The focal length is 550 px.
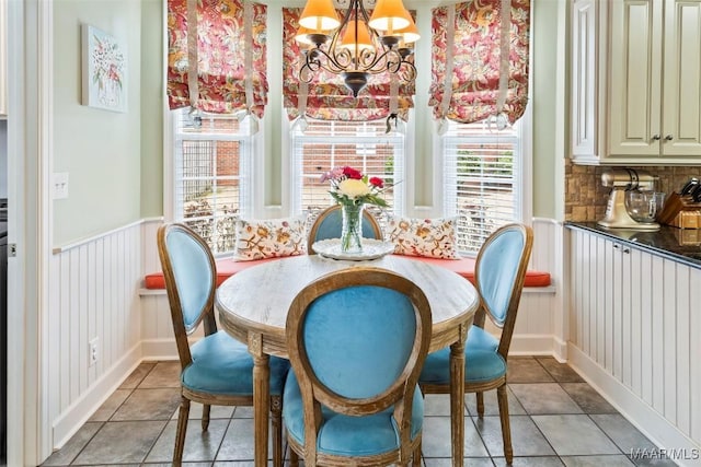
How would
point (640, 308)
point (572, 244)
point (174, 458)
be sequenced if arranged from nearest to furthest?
point (174, 458) → point (640, 308) → point (572, 244)

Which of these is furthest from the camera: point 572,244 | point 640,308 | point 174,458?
point 572,244

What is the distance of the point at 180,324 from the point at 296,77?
232cm

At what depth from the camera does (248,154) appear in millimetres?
3986

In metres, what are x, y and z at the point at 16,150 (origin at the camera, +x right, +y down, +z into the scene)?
(-1.36, -0.34, 2.23)

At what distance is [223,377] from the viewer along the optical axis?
6.78 feet

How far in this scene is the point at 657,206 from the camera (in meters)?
3.37

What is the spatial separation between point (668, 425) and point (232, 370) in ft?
6.23

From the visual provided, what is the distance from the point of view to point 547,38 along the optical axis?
363 centimetres

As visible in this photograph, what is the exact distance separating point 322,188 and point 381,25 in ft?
6.12

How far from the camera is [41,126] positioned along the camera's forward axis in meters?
2.27

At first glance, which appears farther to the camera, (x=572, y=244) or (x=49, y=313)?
(x=572, y=244)

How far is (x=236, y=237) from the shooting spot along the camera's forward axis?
12.8ft

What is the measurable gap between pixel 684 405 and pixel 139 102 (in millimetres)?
3412

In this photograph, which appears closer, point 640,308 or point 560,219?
point 640,308

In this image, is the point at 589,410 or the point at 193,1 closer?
the point at 589,410

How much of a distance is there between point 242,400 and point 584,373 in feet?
7.19

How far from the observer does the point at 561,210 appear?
3.53 metres

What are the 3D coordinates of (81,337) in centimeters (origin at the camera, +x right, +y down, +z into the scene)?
(-134, 52, 272)

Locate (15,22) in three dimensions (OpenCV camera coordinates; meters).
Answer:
(-1.35, -0.85, 2.20)

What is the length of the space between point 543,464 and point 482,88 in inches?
97.1

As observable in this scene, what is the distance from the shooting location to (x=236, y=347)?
2277 millimetres

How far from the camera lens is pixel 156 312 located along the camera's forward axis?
3562 millimetres
